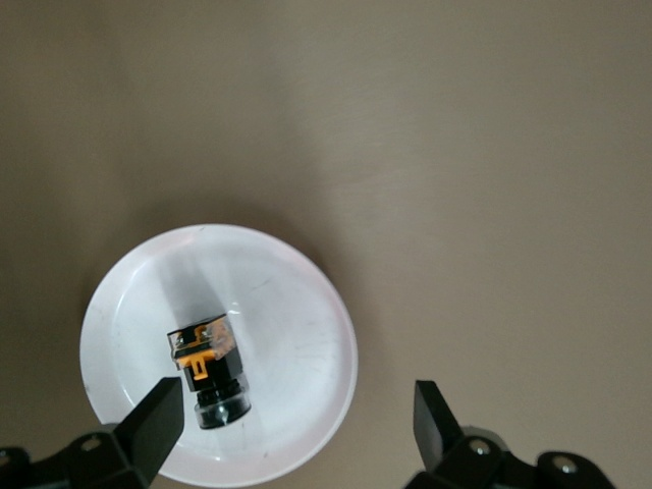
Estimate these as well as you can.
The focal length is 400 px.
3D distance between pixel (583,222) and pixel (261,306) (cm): 23.7
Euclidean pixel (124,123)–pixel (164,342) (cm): 15.3
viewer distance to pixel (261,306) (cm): 27.9
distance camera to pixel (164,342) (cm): 28.0
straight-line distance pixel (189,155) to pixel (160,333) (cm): 12.7
